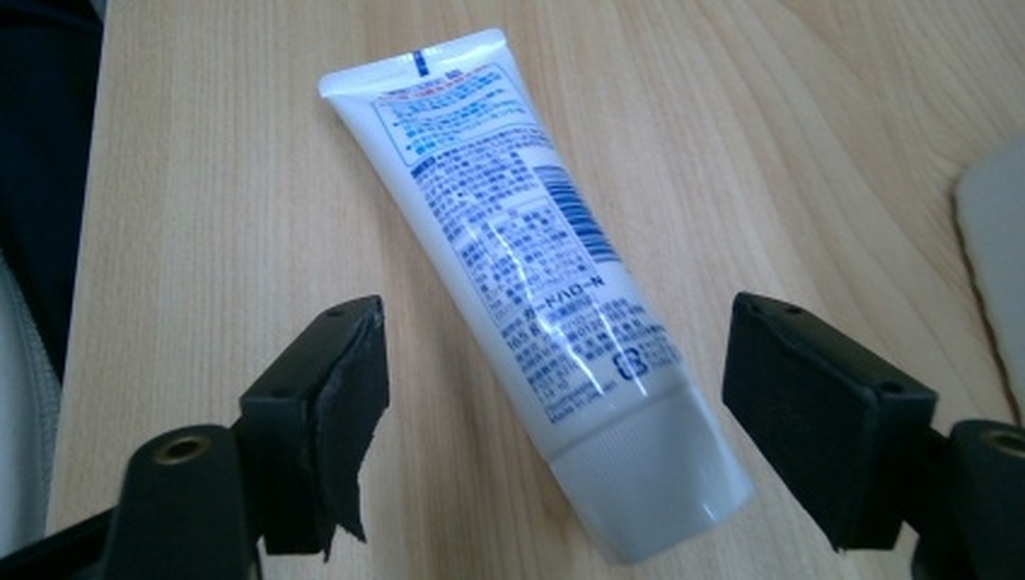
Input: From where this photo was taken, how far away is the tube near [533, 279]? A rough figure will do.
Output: 0.12 meters
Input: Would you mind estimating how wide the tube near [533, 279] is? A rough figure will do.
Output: 0.04 meters
